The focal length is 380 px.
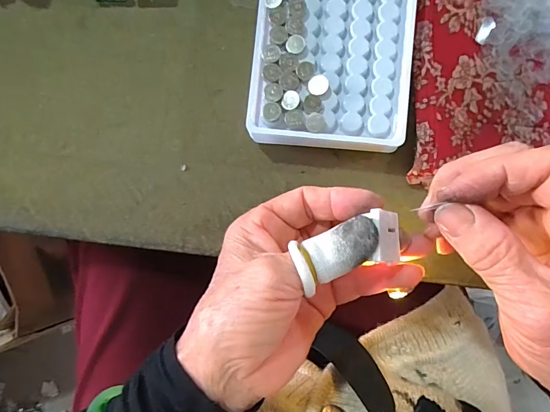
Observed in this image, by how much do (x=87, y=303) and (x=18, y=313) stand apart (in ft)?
1.451

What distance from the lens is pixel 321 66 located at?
0.768 feet

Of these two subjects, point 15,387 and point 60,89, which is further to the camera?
point 15,387

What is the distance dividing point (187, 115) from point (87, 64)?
0.078 meters

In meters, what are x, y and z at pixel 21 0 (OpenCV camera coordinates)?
(-0.178, -0.143, 0.262)

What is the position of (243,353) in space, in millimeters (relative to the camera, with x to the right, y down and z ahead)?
(-15, 68, 170)

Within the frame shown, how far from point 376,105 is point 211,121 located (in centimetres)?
10.7

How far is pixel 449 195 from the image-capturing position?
6.56 inches

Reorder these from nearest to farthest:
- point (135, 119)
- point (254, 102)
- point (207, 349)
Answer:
point (207, 349) < point (254, 102) < point (135, 119)

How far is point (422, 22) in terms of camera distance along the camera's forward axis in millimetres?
258

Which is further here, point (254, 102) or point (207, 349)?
point (254, 102)

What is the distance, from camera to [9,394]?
948 mm

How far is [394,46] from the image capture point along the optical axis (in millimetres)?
236

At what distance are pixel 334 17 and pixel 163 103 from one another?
122mm

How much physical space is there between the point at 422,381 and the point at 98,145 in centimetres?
31.3

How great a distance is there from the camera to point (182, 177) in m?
0.252

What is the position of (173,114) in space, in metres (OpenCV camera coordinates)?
(-0.069, -0.062, 0.254)

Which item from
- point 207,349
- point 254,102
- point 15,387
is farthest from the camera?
point 15,387

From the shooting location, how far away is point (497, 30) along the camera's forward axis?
0.253 metres

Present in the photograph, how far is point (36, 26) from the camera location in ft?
0.848

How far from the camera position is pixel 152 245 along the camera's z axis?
0.245m

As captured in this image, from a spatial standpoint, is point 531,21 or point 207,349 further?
point 531,21

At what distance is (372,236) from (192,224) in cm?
12.4
